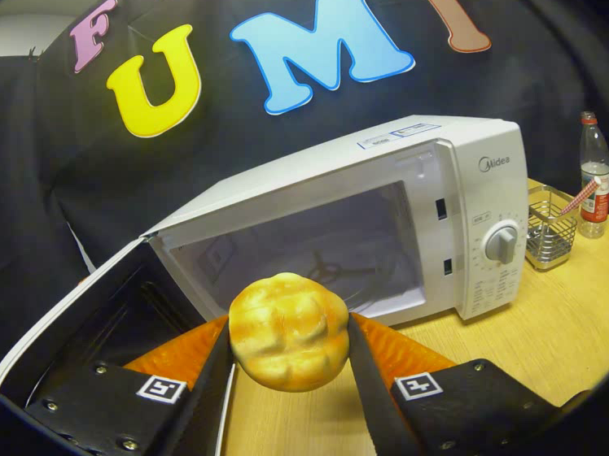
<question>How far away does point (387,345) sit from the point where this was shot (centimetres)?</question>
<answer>About 10.6 centimetres.</answer>
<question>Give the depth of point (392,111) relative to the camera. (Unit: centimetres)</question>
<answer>About 49.8 centimetres.</answer>
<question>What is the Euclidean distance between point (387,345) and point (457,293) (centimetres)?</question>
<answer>About 19.2 centimetres.</answer>
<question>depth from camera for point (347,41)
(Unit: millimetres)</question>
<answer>About 428 millimetres.</answer>
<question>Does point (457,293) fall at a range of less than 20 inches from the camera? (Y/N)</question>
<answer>Y.</answer>
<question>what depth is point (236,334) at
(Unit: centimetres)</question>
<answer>About 12.0 centimetres.</answer>
